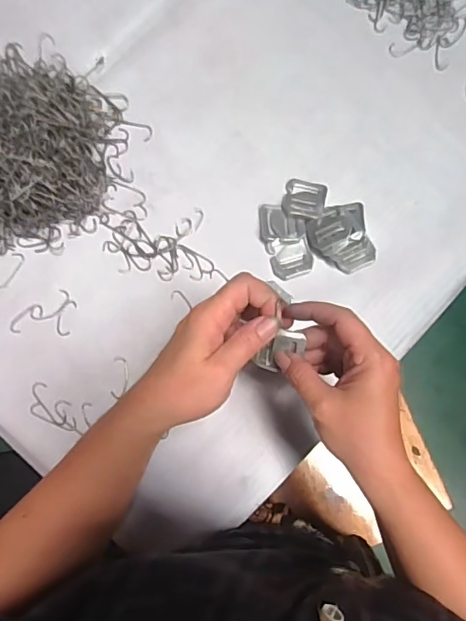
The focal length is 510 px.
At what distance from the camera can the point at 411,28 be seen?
1.784 ft

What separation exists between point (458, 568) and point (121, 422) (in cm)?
23.9

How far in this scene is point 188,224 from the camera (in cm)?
49.6

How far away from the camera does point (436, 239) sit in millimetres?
499

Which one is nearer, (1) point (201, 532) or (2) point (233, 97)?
(1) point (201, 532)

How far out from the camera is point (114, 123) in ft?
1.678

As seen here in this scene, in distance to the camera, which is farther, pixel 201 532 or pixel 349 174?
pixel 349 174

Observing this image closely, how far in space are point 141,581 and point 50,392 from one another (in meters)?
0.245

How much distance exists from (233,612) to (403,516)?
0.431 ft

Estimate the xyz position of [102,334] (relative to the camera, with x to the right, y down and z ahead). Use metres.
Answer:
(-0.120, 0.025, 0.474)

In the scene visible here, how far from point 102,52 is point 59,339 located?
27.3 cm

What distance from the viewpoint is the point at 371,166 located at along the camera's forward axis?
1.679 feet

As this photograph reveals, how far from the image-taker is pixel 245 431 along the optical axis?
457 millimetres

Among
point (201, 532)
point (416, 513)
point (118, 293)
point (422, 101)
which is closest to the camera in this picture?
point (416, 513)

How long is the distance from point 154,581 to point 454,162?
0.466 m

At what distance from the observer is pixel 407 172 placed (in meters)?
0.513

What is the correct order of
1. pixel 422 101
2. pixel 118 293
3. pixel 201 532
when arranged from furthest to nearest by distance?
1. pixel 422 101
2. pixel 118 293
3. pixel 201 532

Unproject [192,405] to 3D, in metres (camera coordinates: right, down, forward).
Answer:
(-0.026, 0.061, 0.318)

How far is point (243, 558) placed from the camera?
0.310 meters

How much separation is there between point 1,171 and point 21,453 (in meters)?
0.242

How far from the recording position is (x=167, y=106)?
51.8cm

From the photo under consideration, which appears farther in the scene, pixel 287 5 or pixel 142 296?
pixel 287 5

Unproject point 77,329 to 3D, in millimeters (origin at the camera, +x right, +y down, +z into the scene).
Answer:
(-142, 20, 474)
